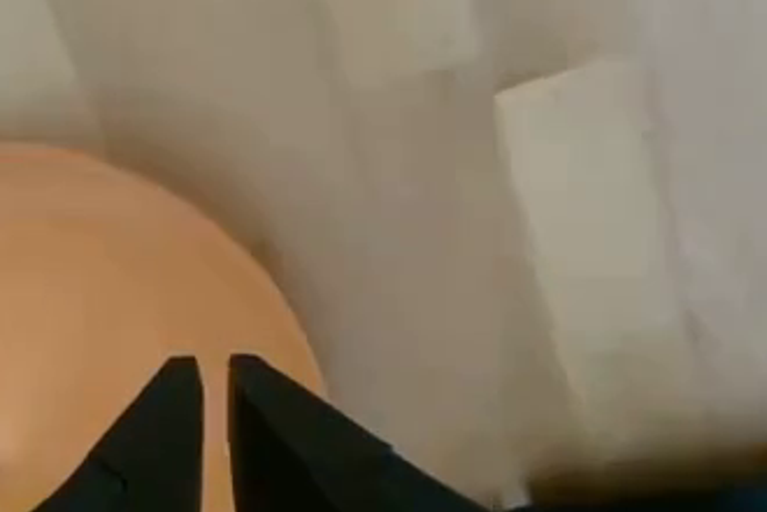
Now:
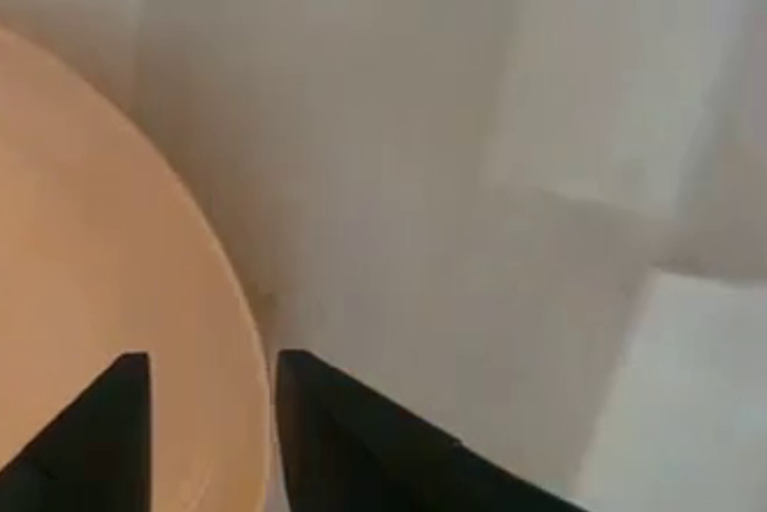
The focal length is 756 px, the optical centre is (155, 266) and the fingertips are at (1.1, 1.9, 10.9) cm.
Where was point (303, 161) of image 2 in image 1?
[243, 142]
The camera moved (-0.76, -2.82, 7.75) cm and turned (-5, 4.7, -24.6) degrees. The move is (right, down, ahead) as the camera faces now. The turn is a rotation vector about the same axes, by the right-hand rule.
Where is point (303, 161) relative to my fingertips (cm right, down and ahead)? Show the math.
In image 1: (243, 142)
Lens distortion: small
Without the rotation = (243, 142) rotated by (5, -4.7, 24.6) degrees = (241, 112)
Parallax in x = 241 - 303 = -62 px
Pixels from centre = 241 - 155 = 86 px
Depth = (focal length × move right - pixels from centre × move ahead) / parallax = (756 × (-0.76) - 86 × 7.75) / (-62) = (-574.56 - 666.5) / (-62) = -1241.06 / (-62) = 20.0 cm
Right of the camera = (x - centre x) × depth / focal length = (303 - 155) × 20.0 / 756 = 3.9 cm
Down from the camera = (y - centre y) × depth / focal length = (161 - 266) × 20.0 / 756 = -2.8 cm
Offset = (right, down, depth) - fingertips = (3.9, -2.8, 20.0) - (1.1, 1.9, 10.9) = (2.8, -4.7, 9.1) cm
Would closing now pinch that exact spot? no
